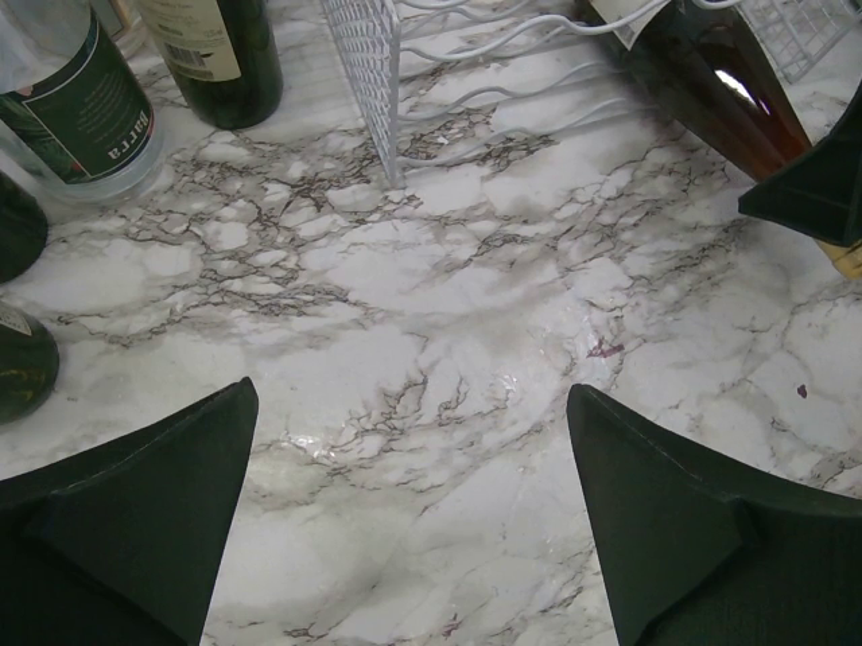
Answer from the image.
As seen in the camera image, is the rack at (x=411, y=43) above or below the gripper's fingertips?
In the camera image, the rack at (x=411, y=43) is above the gripper's fingertips.

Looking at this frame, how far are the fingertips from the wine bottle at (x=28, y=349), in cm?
roughly 27.0 centimeters

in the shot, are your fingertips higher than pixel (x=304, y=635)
Yes.

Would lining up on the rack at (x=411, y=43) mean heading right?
No.

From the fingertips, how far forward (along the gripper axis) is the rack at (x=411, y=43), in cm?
That'd be 37.5 centimeters.

